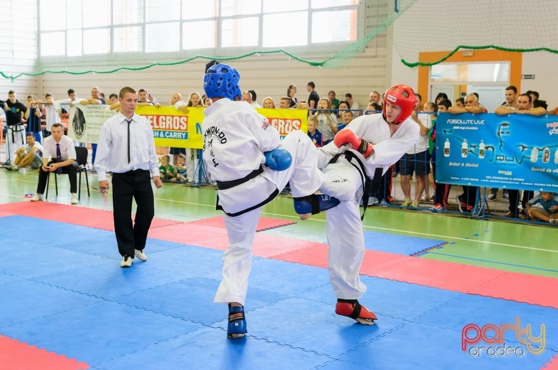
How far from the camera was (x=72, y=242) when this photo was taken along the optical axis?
23.2ft

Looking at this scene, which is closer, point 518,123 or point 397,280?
point 397,280

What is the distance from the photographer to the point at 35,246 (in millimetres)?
6797

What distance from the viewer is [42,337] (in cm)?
406

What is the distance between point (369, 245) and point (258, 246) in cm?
141

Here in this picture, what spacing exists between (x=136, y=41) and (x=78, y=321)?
16.6 meters

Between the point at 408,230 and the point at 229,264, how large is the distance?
478 centimetres

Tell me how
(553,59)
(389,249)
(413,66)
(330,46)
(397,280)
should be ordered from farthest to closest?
(330,46), (553,59), (413,66), (389,249), (397,280)

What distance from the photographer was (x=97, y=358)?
3721 millimetres

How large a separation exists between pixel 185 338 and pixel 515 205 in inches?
271

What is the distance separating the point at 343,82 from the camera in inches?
593

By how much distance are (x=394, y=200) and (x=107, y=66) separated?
13563 mm

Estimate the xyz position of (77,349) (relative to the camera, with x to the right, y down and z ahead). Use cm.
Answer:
(-137, 112, 386)

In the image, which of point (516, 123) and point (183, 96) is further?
point (183, 96)

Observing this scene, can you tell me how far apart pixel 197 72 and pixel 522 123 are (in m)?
11.6

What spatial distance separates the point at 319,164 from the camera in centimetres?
446

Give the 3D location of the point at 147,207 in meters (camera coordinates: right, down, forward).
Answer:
(-1.43, 0.25, 6.16)

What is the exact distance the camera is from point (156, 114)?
1241 cm

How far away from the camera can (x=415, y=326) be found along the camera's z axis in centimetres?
436

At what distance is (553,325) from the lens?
4.41 meters

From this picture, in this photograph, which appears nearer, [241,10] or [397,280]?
[397,280]

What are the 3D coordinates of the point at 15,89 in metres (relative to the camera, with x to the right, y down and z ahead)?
(-10.33, -3.72, 22.19)

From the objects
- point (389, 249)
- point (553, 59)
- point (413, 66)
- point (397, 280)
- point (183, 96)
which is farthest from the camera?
point (183, 96)
